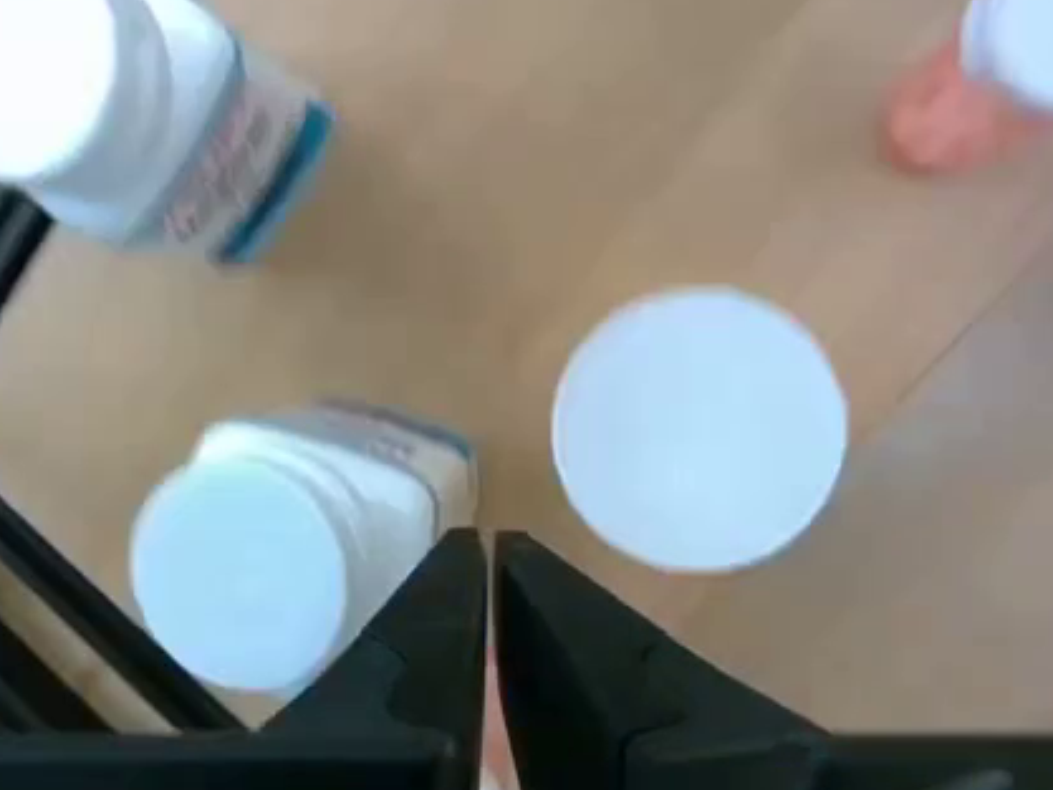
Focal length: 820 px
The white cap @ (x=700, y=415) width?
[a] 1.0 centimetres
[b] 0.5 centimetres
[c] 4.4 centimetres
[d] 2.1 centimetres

[c]

